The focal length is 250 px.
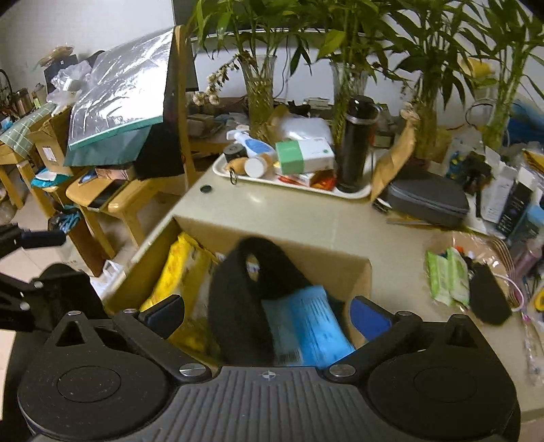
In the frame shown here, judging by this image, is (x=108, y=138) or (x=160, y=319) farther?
(x=108, y=138)

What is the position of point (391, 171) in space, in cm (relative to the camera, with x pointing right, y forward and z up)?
(27.7, 52.2, 14.6)

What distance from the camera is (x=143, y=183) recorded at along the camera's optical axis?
28.46 inches

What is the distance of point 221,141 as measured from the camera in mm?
1002

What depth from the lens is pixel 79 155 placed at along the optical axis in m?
0.71

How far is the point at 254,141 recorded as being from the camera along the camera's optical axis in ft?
2.33

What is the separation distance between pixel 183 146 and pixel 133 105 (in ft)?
0.86

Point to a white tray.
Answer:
(353,195)

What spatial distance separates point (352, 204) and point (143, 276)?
47.1 centimetres

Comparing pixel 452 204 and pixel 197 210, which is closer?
pixel 452 204

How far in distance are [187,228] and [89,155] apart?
693 mm

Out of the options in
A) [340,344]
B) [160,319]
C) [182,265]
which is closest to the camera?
[160,319]

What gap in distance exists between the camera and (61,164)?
2.528 feet

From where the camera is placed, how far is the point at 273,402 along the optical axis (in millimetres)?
46

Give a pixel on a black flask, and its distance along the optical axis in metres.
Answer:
[355, 143], 0.505 metres

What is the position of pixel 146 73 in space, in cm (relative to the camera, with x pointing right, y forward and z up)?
(-40.7, 64.7, 53.7)

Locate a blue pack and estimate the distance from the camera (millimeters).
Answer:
[306, 322], 238 millimeters

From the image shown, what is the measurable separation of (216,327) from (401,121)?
3.081 ft

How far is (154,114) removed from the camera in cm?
64.5

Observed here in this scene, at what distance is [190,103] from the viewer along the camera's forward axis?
1.13 meters

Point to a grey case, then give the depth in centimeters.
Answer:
[428, 201], 46.1 centimeters
